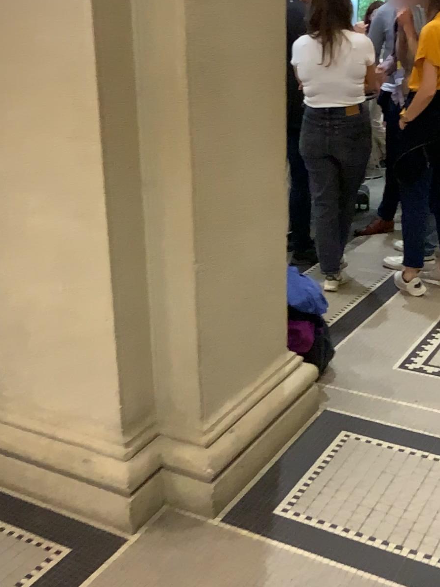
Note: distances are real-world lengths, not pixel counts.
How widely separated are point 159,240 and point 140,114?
1.26 ft

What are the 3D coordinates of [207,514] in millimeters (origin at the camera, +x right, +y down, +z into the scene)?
(-41, 683, 2492)

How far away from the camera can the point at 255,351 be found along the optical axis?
112 inches

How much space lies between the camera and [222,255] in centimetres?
252

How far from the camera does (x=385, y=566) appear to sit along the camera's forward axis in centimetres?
227

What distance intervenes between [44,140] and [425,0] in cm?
254

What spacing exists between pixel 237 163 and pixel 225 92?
0.78ft

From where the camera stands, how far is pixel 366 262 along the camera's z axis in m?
4.98

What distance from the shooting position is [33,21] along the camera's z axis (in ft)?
7.11

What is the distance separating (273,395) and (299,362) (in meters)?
0.32

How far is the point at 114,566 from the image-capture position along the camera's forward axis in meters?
2.29

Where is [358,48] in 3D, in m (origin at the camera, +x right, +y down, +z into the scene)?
(0.72, -1.27, 4.05)

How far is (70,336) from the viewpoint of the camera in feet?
8.06

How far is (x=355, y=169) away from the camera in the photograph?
14.3 ft

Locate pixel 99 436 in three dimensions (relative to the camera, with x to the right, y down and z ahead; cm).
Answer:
(-38, 45, 249)

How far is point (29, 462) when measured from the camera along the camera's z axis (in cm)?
260

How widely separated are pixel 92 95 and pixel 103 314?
25.3 inches
